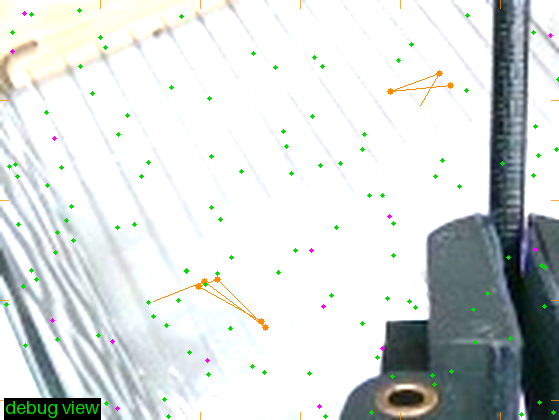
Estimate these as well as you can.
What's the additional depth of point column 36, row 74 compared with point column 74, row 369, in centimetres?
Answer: 10.7 cm
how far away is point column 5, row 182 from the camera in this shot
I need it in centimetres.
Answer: 16.3 cm
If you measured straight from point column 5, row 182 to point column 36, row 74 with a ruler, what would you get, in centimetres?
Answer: 8.4 cm
